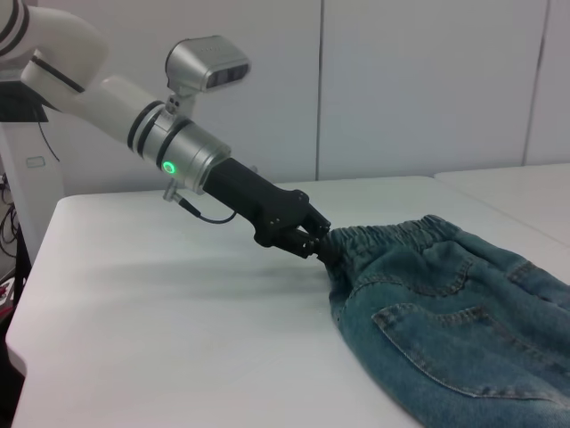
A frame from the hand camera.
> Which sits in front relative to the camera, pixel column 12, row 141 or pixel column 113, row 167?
Pixel column 113, row 167.
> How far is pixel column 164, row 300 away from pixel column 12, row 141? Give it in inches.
50.2 inches.
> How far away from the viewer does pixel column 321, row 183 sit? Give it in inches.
34.2 inches.
